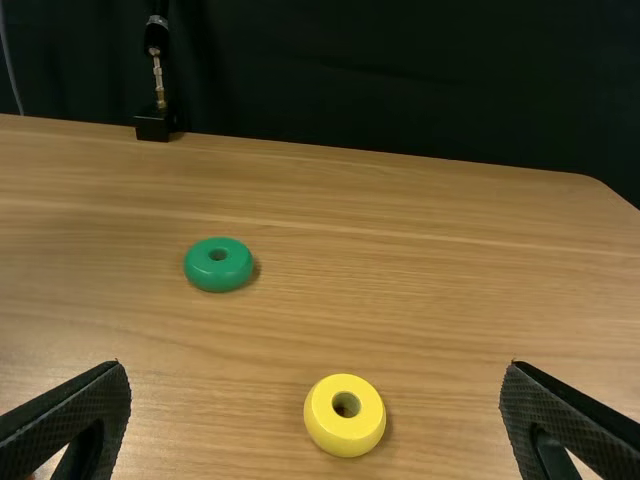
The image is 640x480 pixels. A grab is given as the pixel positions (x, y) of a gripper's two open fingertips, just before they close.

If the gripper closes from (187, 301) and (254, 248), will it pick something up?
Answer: Yes

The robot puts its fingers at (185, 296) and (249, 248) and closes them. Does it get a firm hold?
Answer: Yes

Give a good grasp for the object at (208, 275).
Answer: [[172, 273], [265, 267]]

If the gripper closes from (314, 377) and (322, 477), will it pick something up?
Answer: Yes

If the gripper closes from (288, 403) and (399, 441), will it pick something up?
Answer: Yes

